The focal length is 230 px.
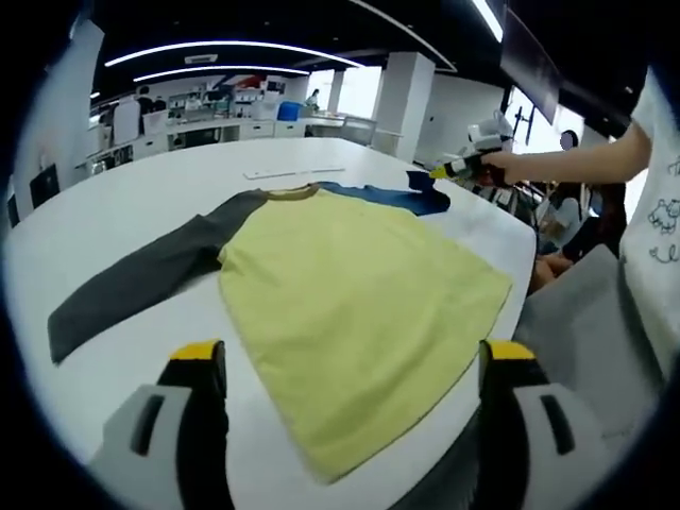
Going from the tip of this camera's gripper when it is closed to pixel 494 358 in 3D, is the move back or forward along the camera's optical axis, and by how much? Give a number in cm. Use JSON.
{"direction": "back", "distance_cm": 4.9}

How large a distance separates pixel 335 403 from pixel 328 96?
7.561 metres

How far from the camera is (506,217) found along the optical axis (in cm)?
63.1

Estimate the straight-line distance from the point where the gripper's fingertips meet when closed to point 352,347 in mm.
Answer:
71

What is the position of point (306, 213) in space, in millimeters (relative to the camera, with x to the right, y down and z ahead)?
(-73, -62, 373)

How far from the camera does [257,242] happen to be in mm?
278

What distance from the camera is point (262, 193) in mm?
397

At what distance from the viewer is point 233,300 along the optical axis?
201mm

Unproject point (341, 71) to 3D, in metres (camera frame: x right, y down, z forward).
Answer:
(-0.254, -5.514, 5.346)

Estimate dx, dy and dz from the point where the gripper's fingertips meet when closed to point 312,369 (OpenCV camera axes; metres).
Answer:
(-0.027, 0.047, 0.038)

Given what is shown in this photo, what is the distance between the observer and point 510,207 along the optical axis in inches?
72.77

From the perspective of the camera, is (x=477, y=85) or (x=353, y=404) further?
(x=477, y=85)

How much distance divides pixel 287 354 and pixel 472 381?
0.175 meters

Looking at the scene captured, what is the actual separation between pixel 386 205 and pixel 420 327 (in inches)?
11.48

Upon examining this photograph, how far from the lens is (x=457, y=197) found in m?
0.659

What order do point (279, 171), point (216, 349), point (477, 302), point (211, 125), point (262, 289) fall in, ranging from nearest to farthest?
point (216, 349) < point (262, 289) < point (477, 302) < point (279, 171) < point (211, 125)

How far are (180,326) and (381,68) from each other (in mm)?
6606

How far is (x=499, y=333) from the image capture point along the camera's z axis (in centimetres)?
21.9

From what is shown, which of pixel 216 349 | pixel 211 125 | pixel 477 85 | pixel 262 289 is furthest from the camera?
pixel 477 85

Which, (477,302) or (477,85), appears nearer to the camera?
(477,302)

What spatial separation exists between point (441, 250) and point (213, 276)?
0.338 metres

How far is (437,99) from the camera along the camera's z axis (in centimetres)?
428.6

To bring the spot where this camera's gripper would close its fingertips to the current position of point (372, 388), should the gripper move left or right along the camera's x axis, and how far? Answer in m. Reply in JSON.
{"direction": "right", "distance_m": 0.021}

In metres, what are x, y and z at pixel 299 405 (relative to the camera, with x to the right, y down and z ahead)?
(-0.038, 0.116, 0.134)

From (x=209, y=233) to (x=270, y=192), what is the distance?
6.54 inches

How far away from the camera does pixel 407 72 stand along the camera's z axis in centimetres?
336.2

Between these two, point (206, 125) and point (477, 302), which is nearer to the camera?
point (477, 302)
